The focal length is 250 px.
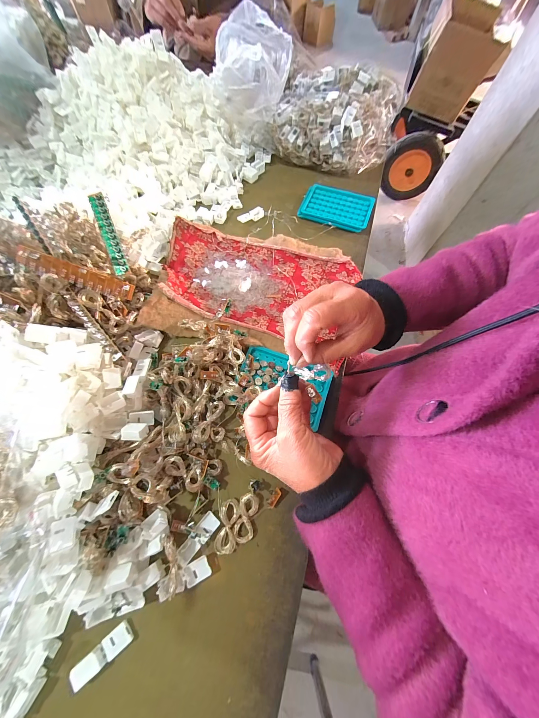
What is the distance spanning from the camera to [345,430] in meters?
0.342

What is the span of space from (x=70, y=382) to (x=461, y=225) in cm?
133.2

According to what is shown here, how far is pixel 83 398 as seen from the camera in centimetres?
26.0

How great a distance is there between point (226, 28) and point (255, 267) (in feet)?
1.535

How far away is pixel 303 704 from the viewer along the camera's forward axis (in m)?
0.730

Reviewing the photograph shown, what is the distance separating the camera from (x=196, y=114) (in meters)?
0.498

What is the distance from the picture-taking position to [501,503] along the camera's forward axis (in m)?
0.156

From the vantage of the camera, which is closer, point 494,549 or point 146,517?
point 494,549

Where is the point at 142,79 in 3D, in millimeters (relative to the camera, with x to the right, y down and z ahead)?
(-242, -535, 473)

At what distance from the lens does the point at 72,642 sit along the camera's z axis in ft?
0.815

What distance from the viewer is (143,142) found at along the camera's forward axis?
48.0 cm

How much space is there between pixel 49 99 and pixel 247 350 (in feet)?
2.040

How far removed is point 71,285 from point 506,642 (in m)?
0.500

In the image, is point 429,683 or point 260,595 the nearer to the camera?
point 429,683

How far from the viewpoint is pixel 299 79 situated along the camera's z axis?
559 millimetres

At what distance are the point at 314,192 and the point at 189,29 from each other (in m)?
0.654

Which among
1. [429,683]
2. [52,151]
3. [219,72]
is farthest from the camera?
[52,151]

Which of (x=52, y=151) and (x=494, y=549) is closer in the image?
(x=494, y=549)

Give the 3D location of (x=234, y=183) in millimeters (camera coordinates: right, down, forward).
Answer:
(-73, -368, 518)

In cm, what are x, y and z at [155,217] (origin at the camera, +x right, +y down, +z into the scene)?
(-21.4, -26.6, 46.5)

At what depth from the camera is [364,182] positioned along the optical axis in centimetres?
56.7

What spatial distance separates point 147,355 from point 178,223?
9.76 inches

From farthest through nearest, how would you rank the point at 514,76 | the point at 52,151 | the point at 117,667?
the point at 514,76 > the point at 52,151 > the point at 117,667
